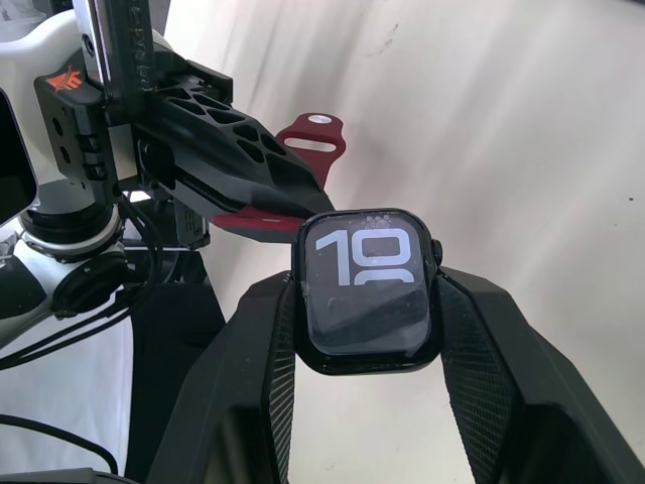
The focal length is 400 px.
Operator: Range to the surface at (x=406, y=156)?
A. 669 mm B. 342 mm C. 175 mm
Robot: C. 175 mm
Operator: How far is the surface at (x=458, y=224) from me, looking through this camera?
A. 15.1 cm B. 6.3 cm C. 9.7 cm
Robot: A. 15.1 cm
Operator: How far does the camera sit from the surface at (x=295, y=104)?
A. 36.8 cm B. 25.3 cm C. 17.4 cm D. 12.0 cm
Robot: B. 25.3 cm
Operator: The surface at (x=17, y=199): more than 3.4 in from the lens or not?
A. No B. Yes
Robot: B. Yes
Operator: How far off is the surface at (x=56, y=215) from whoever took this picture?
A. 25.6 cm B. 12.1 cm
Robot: A. 25.6 cm
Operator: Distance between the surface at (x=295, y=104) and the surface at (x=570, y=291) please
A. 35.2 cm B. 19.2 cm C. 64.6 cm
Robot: B. 19.2 cm
